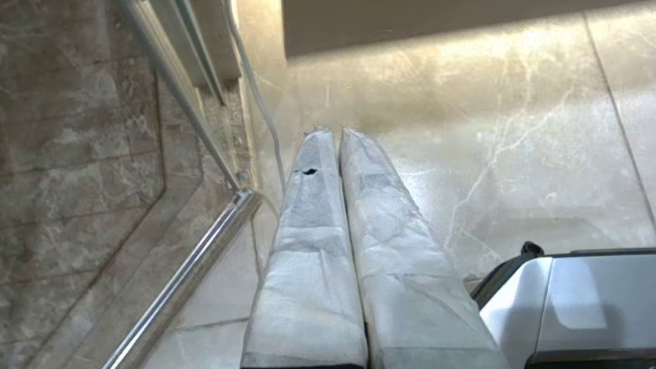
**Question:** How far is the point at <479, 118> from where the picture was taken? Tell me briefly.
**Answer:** The point at <479, 118> lies at roughly 82.4 centimetres from the camera.

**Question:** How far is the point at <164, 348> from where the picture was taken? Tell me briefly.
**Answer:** The point at <164, 348> lies at roughly 69.7 centimetres from the camera.

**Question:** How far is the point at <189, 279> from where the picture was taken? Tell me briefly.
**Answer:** The point at <189, 279> lies at roughly 70.1 centimetres from the camera.

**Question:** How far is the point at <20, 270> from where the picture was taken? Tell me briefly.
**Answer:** The point at <20, 270> lies at roughly 68.8 centimetres from the camera.

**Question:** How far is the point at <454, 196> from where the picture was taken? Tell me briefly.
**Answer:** The point at <454, 196> lies at roughly 79.2 centimetres from the camera.

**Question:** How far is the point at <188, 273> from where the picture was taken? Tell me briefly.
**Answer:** The point at <188, 273> lies at roughly 69.8 centimetres from the camera.

